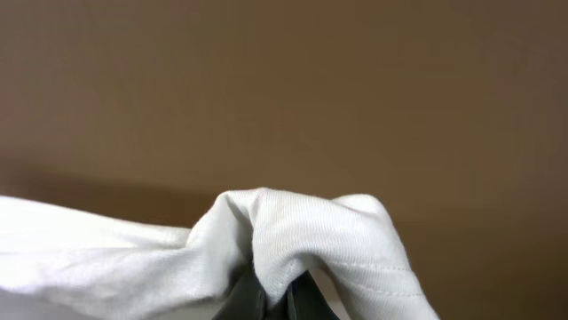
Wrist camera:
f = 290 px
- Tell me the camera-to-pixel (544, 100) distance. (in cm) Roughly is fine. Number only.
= 21
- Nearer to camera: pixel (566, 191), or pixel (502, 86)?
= pixel (502, 86)
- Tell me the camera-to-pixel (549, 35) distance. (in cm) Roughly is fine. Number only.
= 18
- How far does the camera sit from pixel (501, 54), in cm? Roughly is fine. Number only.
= 19
